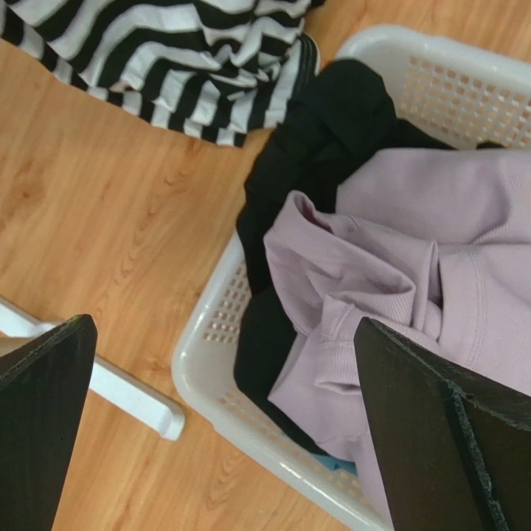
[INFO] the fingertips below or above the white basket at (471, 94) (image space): Below
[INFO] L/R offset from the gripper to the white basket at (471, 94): Right: 0.191 metres
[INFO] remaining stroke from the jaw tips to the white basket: 0.267 metres
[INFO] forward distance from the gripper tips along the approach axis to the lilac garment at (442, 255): 0.116 metres
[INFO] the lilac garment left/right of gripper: Right
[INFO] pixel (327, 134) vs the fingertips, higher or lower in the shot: Higher
